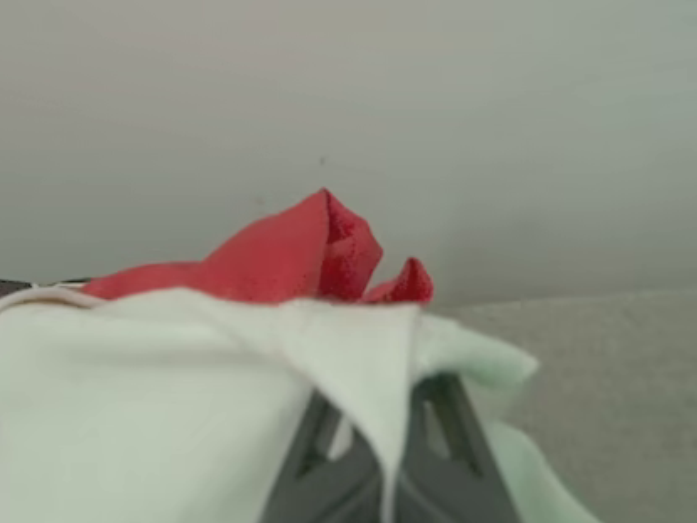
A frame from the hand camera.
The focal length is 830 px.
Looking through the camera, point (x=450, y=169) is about 39.4 centimeters away.
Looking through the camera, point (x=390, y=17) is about 34.7 centimeters away.
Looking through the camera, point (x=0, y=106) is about 39.2 centimeters away.
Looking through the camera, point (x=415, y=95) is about 37.0 centimeters away.
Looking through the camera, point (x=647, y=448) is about 21.8 centimeters away.
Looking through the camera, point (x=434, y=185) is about 40.2 centimeters away.
